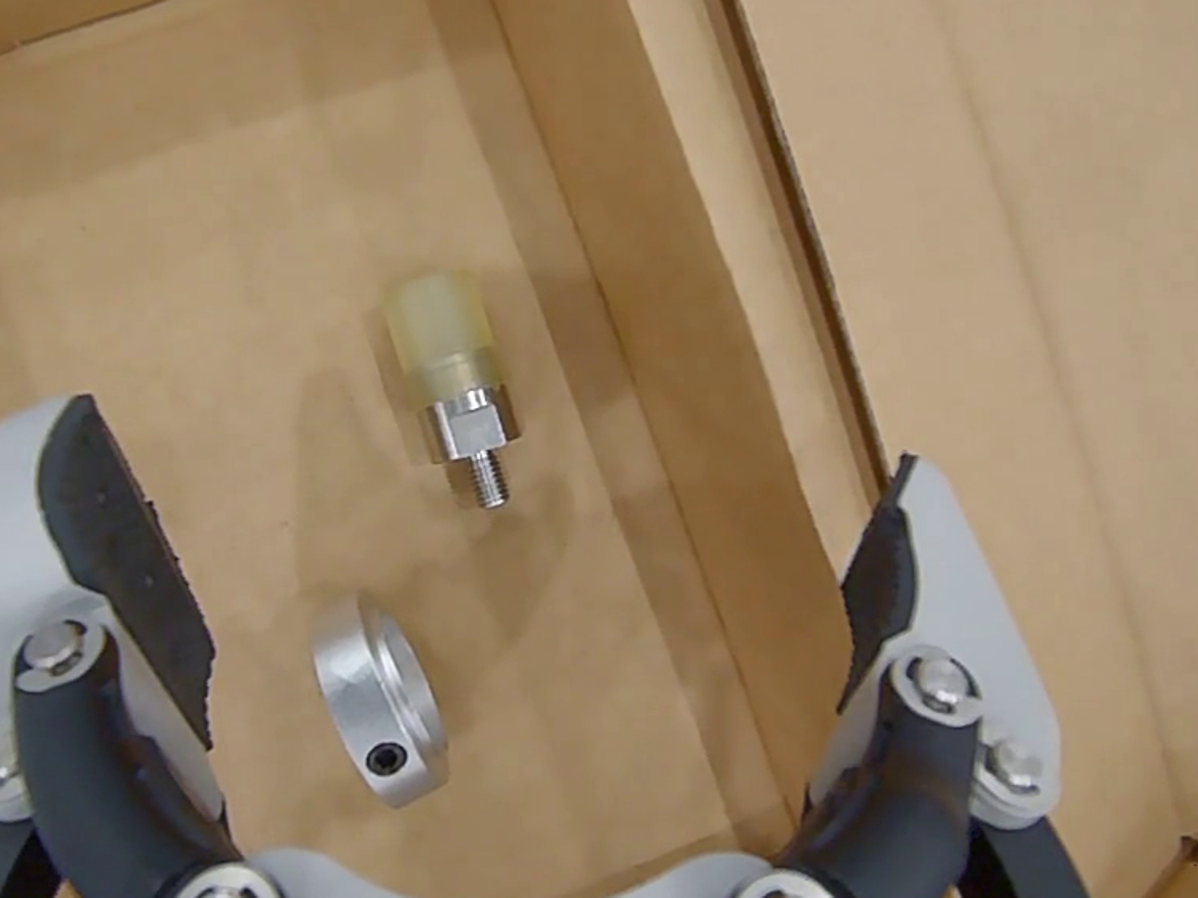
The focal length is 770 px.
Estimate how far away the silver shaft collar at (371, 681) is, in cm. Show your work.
Actual size ≈ 4.5 cm
Edges: (337, 606), (423, 795)
Apparent size = √((423 - 337)² + (795 - 606)²) = 208 px
Distance = focal length · actual size / apparent size = 770 · 4.5 / 208 = 16.7 cm
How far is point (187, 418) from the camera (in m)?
0.202
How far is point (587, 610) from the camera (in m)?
0.208
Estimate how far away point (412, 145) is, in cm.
21.1
